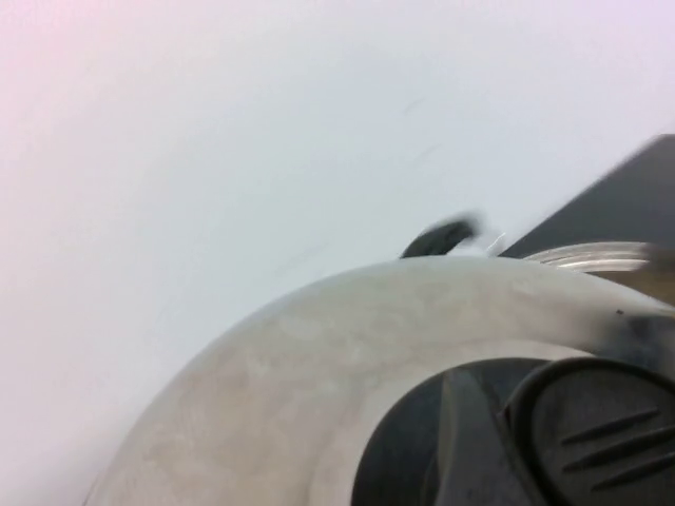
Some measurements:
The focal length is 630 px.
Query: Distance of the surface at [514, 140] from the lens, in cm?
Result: 59cm
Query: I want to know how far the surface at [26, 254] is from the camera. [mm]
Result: 306mm
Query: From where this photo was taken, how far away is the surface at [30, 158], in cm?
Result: 29cm
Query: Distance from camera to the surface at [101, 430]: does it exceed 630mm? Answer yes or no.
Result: no
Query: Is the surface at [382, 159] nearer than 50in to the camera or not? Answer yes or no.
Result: yes
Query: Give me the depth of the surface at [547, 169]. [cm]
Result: 63cm
